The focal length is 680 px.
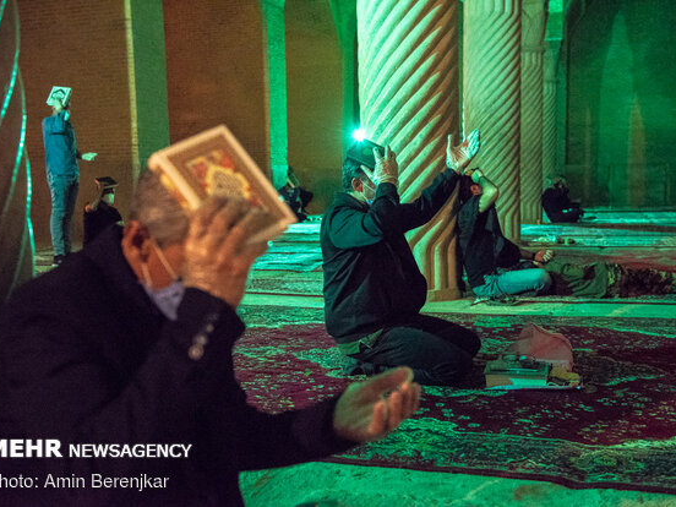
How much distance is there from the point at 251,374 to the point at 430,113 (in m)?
2.60

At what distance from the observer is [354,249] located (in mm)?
3187

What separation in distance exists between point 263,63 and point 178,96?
2.01 metres

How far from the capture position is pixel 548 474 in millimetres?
2201

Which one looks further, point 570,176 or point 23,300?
point 570,176

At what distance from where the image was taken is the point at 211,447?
1290 millimetres

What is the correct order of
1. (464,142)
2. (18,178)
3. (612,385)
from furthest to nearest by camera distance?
1. (464,142)
2. (612,385)
3. (18,178)

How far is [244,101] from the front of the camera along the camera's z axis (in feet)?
44.3

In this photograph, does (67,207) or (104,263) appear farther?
(67,207)

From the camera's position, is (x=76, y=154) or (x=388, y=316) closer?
(x=388, y=316)

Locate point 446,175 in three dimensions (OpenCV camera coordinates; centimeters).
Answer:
(59, -42, 366)

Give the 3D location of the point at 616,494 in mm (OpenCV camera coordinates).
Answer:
(852, 736, 2072)

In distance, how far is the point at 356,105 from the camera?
1879 cm

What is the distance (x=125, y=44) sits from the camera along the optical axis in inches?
377

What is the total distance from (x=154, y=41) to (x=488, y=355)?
8149 millimetres

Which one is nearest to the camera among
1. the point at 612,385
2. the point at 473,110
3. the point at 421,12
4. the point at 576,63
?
the point at 612,385

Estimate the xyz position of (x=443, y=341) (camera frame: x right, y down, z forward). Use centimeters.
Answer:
(49, 41, 316)

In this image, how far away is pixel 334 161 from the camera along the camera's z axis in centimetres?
1733

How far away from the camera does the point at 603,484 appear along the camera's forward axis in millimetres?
2136

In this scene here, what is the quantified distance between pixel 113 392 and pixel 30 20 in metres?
10.6

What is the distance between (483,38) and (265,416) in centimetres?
750

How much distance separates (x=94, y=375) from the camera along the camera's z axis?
1.07 metres

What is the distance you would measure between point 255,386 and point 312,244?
264 inches
